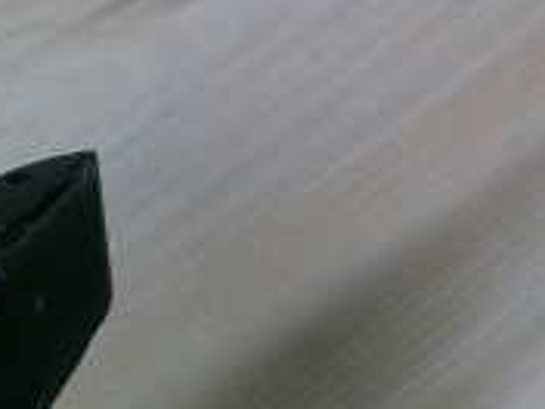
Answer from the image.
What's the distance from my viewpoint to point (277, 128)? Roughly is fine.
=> 16 centimetres.
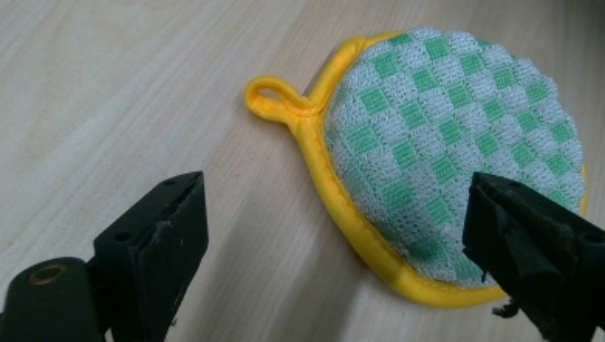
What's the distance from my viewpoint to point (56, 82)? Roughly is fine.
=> 13 centimetres.
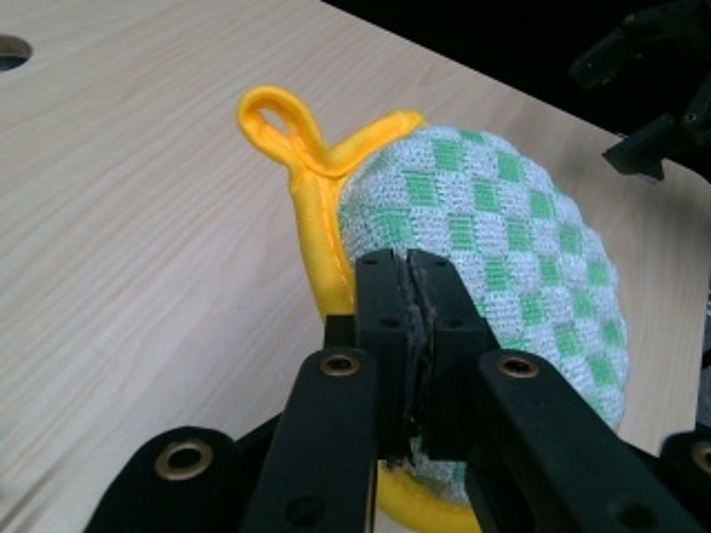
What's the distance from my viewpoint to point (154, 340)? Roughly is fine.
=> 24 centimetres.
